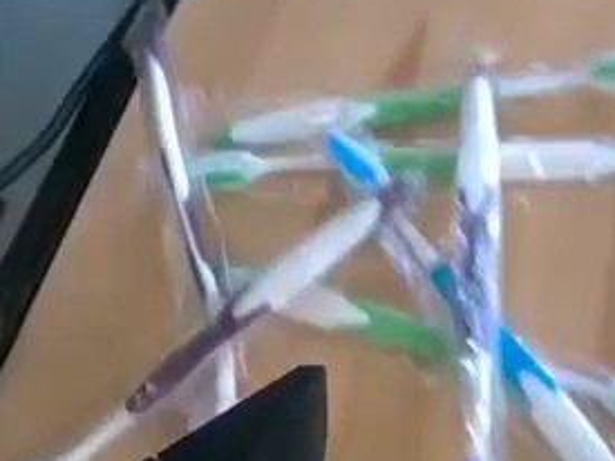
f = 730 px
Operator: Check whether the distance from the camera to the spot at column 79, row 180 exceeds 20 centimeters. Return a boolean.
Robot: true
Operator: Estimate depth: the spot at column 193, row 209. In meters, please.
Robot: That's 0.29 meters.
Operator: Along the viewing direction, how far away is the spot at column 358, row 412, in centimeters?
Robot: Maybe 24 centimeters.
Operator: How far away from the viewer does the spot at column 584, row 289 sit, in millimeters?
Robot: I'd estimate 237 millimeters.
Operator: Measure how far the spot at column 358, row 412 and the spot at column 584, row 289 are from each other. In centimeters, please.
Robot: About 9 centimeters, straight-line.
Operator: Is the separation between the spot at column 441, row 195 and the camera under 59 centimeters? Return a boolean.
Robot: true
